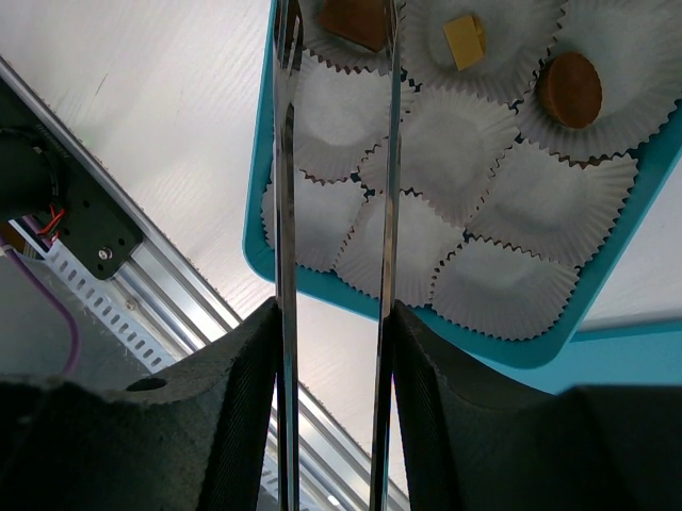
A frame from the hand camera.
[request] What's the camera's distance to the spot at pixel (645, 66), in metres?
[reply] 0.192 metres
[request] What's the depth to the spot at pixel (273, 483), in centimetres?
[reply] 41.1 centimetres
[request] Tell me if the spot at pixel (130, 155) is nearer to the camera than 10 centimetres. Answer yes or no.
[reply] no
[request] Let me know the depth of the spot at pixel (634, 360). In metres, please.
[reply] 0.256 metres
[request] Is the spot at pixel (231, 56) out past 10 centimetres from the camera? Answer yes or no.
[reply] yes
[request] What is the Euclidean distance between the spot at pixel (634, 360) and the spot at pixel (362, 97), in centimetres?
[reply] 23.1 centimetres
